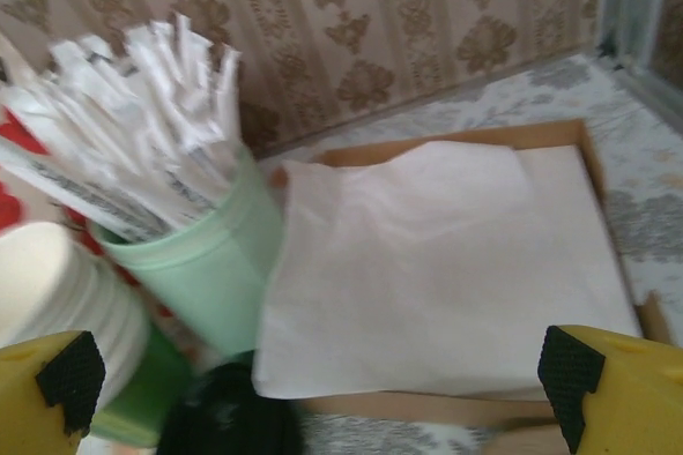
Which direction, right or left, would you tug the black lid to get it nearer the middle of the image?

right

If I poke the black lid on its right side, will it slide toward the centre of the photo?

no

